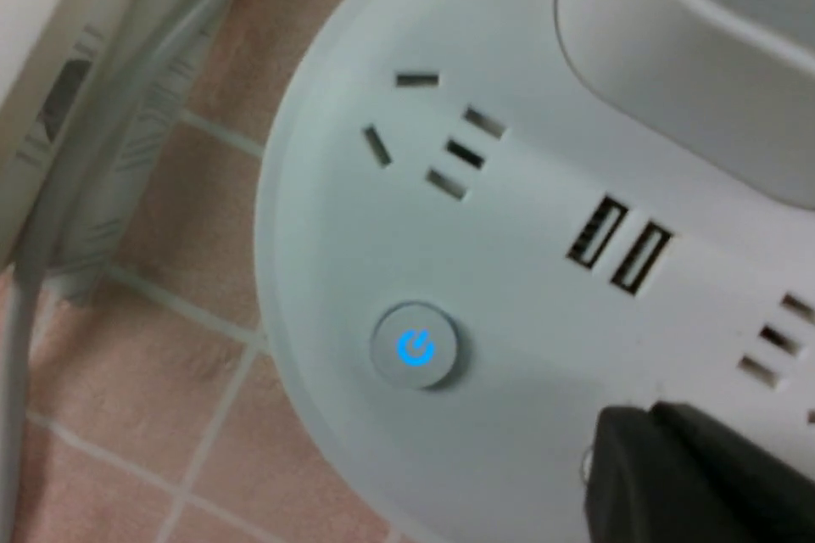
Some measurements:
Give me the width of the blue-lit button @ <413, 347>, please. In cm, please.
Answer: 1.5 cm
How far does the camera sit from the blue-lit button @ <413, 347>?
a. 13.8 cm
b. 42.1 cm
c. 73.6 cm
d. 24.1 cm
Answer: a. 13.8 cm
